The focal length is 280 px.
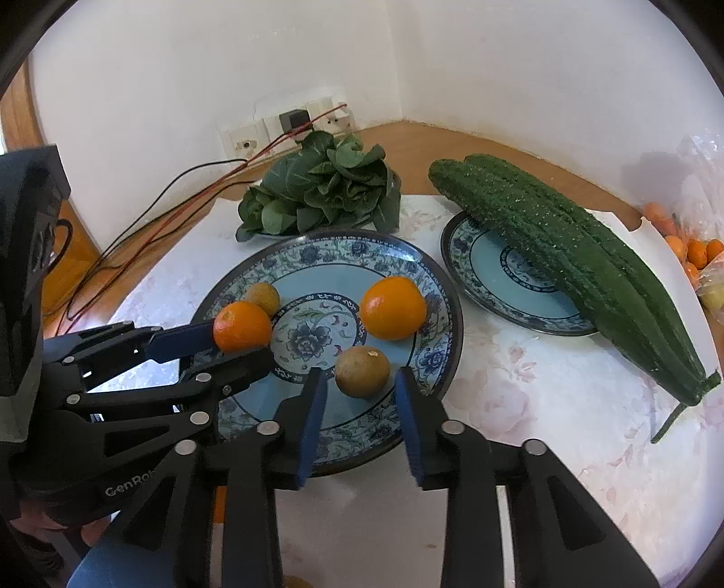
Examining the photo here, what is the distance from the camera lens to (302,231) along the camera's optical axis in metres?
0.217

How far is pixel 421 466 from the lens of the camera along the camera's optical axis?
65 mm

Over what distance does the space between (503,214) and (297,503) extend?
20.5 centimetres

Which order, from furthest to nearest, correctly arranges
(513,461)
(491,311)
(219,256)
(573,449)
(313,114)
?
(313,114), (219,256), (491,311), (573,449), (513,461)

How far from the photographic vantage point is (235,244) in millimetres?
264

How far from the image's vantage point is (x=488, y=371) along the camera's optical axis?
0.448 feet

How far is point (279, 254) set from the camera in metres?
0.212

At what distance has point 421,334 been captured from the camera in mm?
151

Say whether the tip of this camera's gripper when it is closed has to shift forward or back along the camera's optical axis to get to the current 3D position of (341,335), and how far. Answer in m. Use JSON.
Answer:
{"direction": "forward", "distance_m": 0.034}

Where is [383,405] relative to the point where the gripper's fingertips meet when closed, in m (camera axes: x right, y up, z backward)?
(0.009, -0.012, 0.001)

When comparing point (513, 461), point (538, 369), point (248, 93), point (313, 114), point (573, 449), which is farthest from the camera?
point (313, 114)

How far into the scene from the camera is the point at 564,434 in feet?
0.336

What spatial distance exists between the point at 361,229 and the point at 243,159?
404 millimetres

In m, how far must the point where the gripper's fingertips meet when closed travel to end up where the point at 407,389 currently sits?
0.033

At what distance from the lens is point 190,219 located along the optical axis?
36.3 cm

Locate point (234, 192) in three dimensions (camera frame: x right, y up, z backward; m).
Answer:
(-0.208, 0.180, -0.390)

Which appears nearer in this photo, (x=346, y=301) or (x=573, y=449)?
(x=573, y=449)

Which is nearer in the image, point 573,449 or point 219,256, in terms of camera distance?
point 573,449

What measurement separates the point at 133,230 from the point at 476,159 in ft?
1.928

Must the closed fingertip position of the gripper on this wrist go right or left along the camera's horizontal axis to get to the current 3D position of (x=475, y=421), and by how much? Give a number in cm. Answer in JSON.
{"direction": "right", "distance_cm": 5.4}

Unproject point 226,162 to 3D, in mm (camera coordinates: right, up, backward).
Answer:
(-262, 273, -439)

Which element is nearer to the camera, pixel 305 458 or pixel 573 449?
pixel 305 458

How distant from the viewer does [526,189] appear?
18.3 centimetres

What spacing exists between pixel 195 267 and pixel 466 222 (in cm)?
26.7

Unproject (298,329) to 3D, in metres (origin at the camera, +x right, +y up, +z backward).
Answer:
(-0.040, -0.016, -0.172)

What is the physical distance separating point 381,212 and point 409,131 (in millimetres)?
389

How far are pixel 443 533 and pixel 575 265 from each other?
0.148 m
